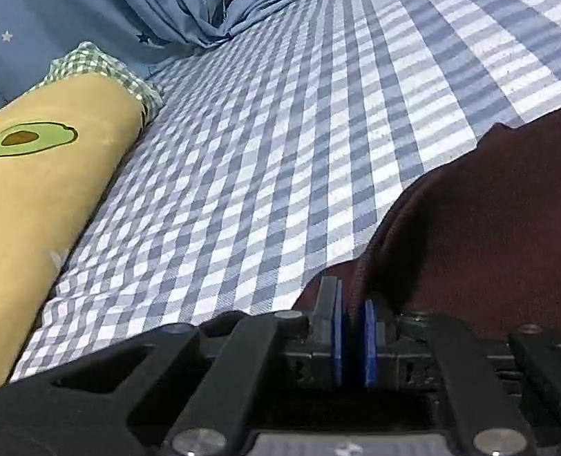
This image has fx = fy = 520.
distance from camera to point (14, 273)? [cm] Roughly is fine. Tell me briefly. Maybe 45 cm.
Point (293, 288) is how far from the camera? [cm] Roughly is fine. Tell me briefly. 26 cm, roughly.
how far away is point (477, 404) from the camera in this shot
[cm] Roughly is fine. Tell me briefly. 7 cm.
Verify: point (336, 54) has smaller depth from the camera than point (524, 59). Return a boolean. false
Which is closer: point (88, 347), point (68, 45)? Tell me briefly. Point (88, 347) sits closer.
